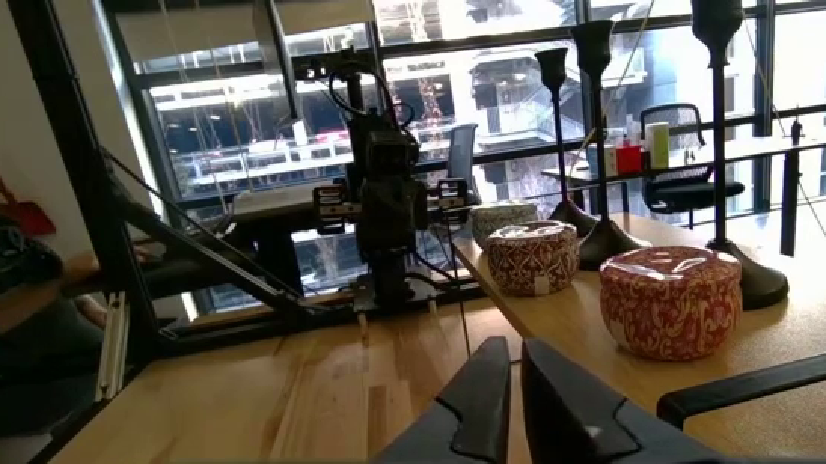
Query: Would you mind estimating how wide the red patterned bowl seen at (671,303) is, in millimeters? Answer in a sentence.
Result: It measures about 63mm.
